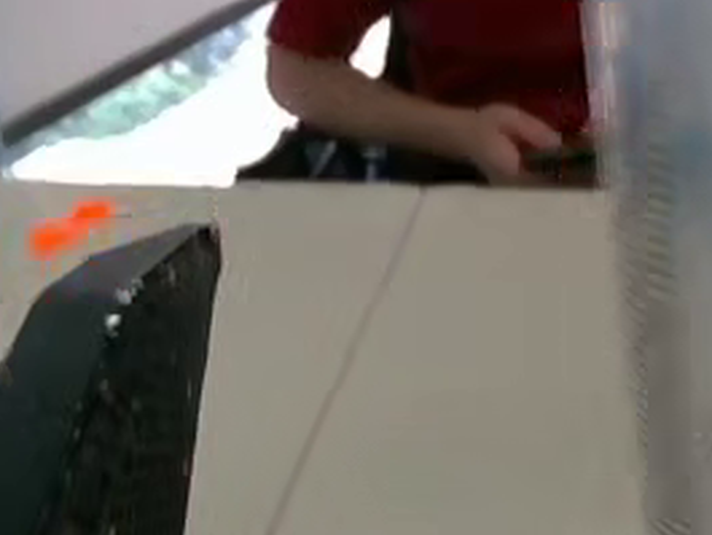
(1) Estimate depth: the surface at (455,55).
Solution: Around 1.039 metres
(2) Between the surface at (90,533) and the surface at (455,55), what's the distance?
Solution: Around 1.005 metres
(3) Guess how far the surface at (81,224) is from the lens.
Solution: Around 0.690 metres
